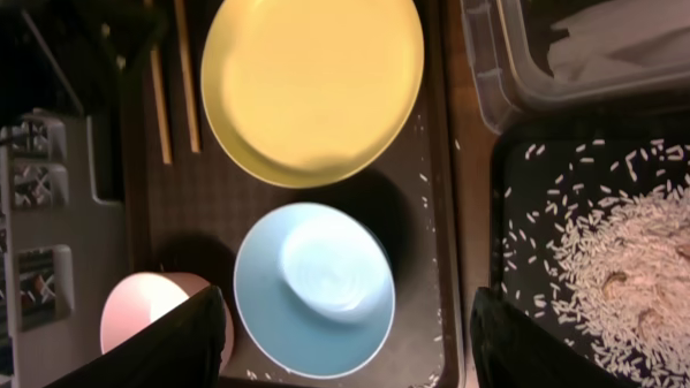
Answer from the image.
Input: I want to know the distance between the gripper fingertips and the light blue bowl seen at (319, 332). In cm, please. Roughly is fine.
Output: Approximately 21 cm
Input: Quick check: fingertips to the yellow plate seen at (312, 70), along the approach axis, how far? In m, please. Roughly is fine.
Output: Approximately 0.23 m
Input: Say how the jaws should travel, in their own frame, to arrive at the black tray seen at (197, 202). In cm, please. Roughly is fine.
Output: 13 cm left, then 9 cm down, then 23 cm forward
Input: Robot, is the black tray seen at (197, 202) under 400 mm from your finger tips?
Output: Yes
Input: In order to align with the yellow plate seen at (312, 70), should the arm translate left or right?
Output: Left
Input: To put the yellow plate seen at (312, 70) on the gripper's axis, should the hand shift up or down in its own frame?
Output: Up
